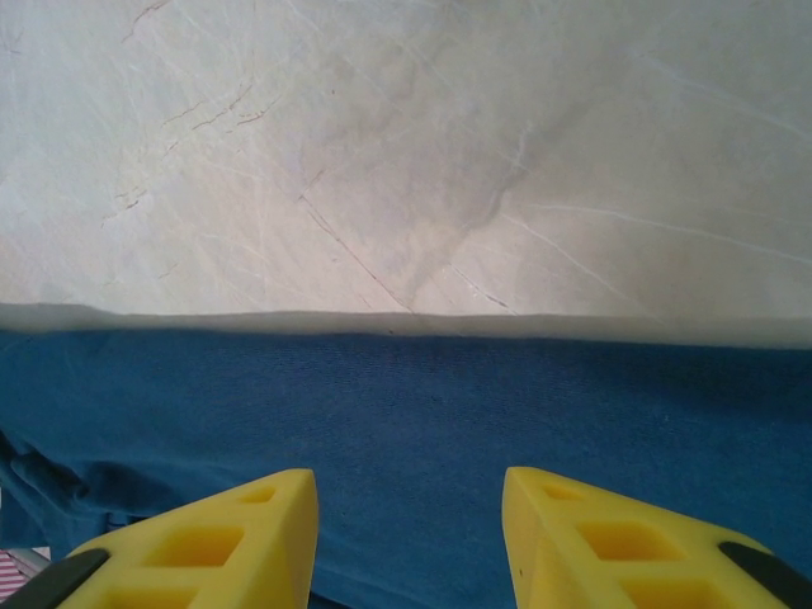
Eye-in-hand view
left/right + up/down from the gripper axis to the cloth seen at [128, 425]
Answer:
12.2 cm left, 7.1 cm down
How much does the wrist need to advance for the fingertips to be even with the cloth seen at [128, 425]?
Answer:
Approx. 10.4 cm
